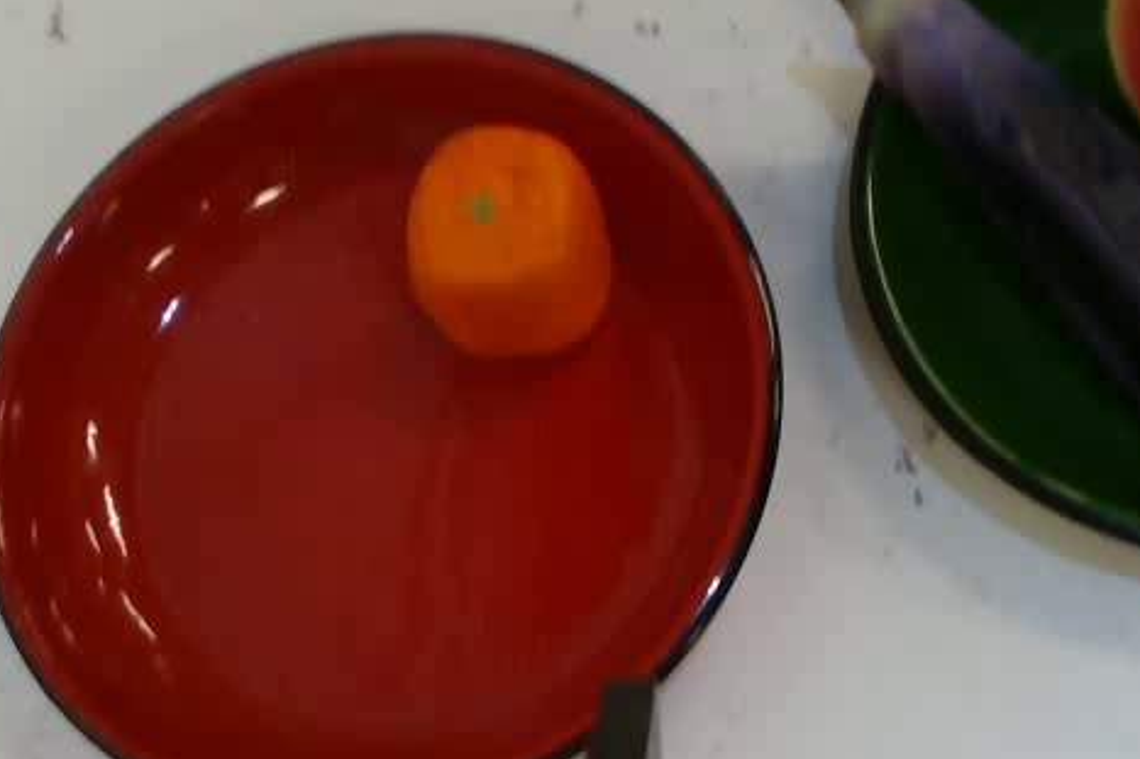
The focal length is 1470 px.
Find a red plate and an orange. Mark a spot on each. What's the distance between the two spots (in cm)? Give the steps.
Red plate: pixel (330, 567), depth ~ 46.0 cm
Orange: pixel (508, 240), depth ~ 43.0 cm
Difference across the image ~ 11.4 cm
Depth difference = 46.0 - 43.0 = 3.0 cm
Straight-line distance = sqrt(difference across the image**2 + depth difference**2) = sqrt(11.4**2 + 3.0**2) = 11.8 cm
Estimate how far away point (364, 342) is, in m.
0.481
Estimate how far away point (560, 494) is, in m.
0.457
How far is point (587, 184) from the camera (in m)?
0.448
